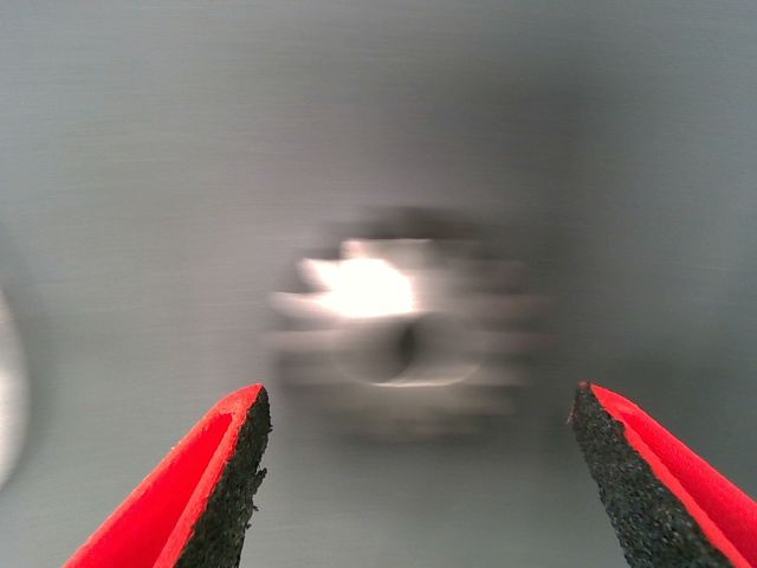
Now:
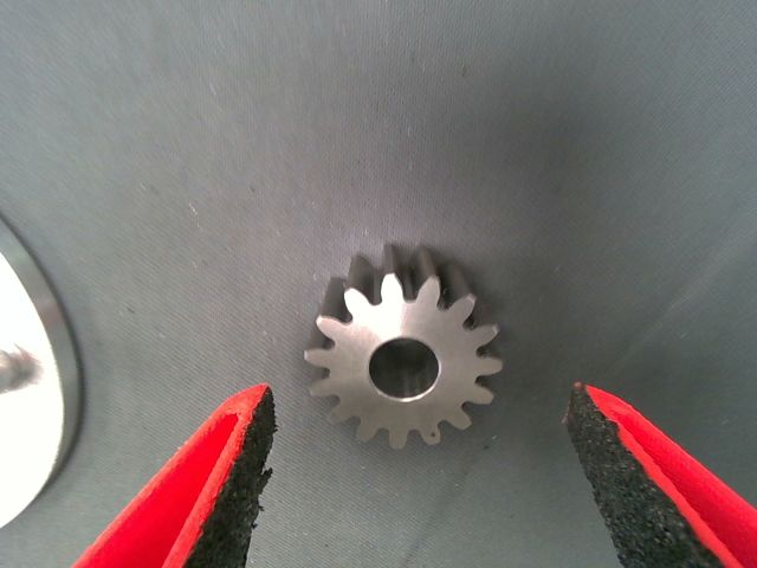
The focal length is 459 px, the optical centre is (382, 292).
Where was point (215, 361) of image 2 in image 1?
[179, 348]
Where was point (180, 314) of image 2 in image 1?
[137, 294]
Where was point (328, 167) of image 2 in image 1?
[302, 121]
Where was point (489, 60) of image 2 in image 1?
out of view
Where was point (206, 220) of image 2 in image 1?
[162, 185]
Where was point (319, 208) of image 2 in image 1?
[293, 171]
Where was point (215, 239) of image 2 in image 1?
[174, 207]
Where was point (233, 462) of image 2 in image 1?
on the gripper
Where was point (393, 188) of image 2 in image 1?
[378, 147]
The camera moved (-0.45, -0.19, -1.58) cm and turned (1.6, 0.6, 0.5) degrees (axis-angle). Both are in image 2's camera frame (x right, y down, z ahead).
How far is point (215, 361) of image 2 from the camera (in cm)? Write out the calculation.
Match in image 1: (179, 348)
Lens distortion: small
Corrected for the turn = (179, 348) rotated by (-1.6, -0.6, -0.5) degrees = (173, 363)
Disparity in x = 173 - 215 = -42 px
Pixels from centre = 173 - 382 = -209 px
Depth = (focal length · move right - pixels from centre · move ahead) / disparity = (459 · (-0.45) - (-209) · (-1.58)) / (-42) = (-206.55 - 330.22) / (-42) = -536.77 / (-42) = 12.8 cm
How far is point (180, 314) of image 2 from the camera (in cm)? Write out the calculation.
Match in image 1: (137, 294)
Lens distortion: small
Corrected for the turn = (137, 294) rotated by (-1.6, -0.6, -0.5) degrees = (131, 309)
Disparity in x = 131 - 180 = -49 px
Pixels from centre = 131 - 382 = -251 px
Depth = (focal length · move right - pixels from centre · move ahead) / disparity = (459 · (-0.45) - (-251) · (-1.58)) / (-49) = (-206.55 - 396.58) / (-49) = -603.13 / (-49) = 12.3 cm
